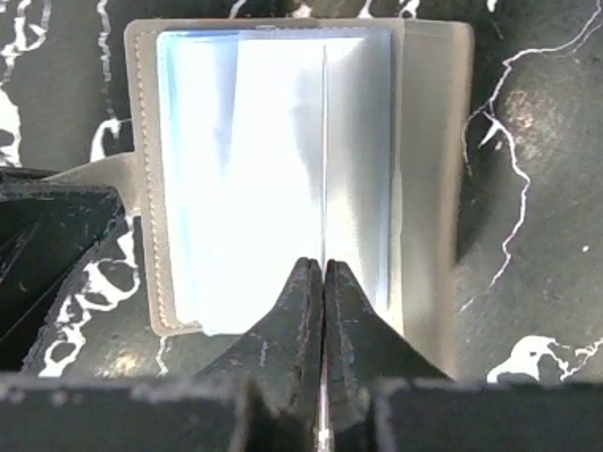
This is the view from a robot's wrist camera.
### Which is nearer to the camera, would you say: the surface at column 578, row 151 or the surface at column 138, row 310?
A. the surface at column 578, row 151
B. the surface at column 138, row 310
A.

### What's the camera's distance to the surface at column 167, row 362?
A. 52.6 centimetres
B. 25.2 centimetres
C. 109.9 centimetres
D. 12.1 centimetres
B.

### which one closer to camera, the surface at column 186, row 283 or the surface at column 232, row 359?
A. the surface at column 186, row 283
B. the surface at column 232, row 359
B.

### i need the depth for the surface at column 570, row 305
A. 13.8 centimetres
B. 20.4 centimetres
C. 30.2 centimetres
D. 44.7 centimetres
B.

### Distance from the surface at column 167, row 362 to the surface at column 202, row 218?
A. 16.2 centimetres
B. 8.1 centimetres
B.

